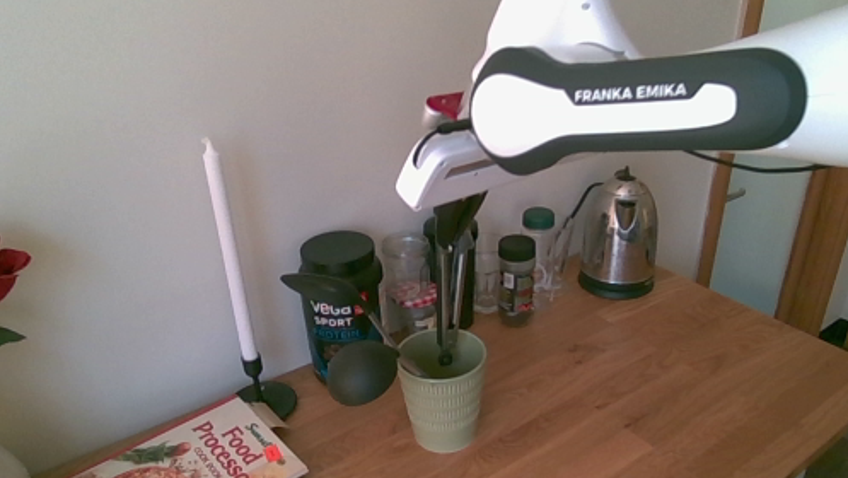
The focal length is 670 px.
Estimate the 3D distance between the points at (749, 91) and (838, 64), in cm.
5.1
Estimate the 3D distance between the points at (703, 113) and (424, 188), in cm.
30.3
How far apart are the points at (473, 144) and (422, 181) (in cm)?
6.5
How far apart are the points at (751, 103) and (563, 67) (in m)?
0.138
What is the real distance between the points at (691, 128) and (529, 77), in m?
0.128
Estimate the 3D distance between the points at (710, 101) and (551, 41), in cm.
20.3
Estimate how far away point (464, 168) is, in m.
0.694
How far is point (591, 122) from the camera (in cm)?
48.6
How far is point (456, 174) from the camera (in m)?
0.691
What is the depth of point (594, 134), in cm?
48.8
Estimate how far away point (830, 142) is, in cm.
42.4
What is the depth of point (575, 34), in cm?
58.3
